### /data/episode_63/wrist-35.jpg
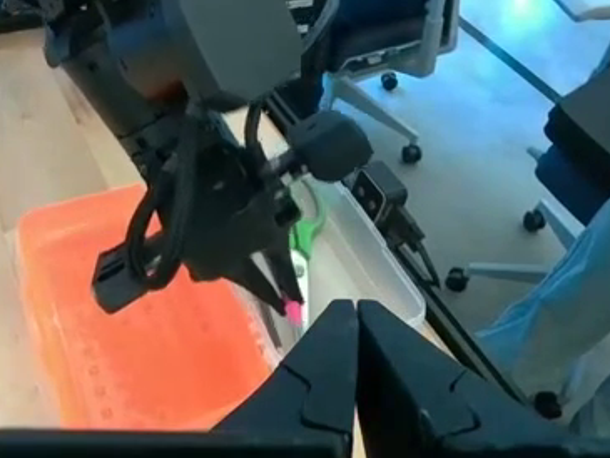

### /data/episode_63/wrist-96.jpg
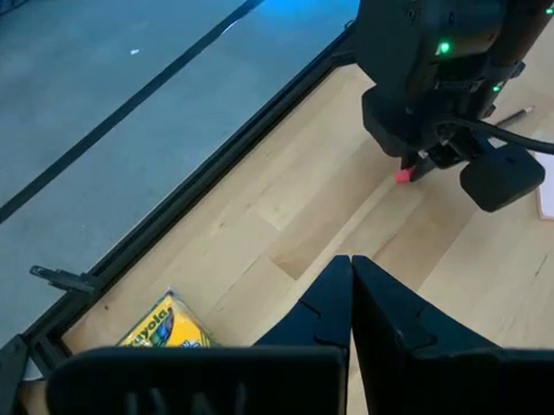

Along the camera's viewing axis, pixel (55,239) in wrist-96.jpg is 144.7cm out.
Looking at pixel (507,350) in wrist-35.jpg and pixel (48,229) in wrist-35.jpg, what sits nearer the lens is pixel (48,229) in wrist-35.jpg.
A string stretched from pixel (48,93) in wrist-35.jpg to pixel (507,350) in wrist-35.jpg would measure 100.0cm.
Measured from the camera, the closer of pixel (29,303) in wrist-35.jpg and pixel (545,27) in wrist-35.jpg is pixel (29,303) in wrist-35.jpg.
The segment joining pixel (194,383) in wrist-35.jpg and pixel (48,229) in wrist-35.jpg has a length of 19.1cm.
